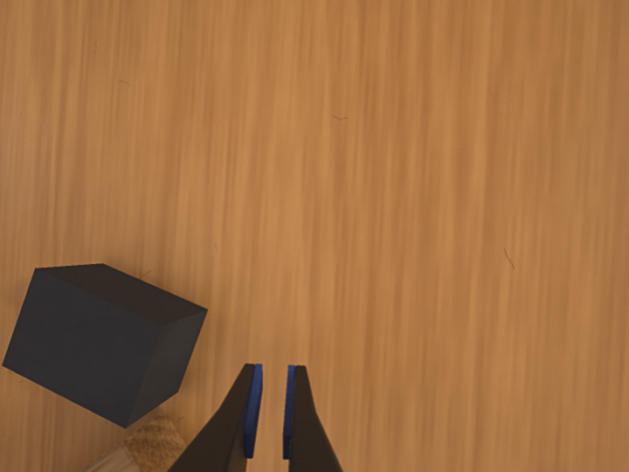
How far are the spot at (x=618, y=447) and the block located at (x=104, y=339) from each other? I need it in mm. 186 millimeters.
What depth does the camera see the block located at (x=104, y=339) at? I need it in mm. 150 millimeters.
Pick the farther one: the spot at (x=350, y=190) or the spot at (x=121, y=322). The spot at (x=350, y=190).
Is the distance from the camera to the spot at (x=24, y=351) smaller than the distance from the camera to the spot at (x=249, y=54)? Yes.
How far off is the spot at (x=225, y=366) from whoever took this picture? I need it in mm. 181 millimeters.
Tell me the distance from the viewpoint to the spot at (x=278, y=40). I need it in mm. 179 millimeters.
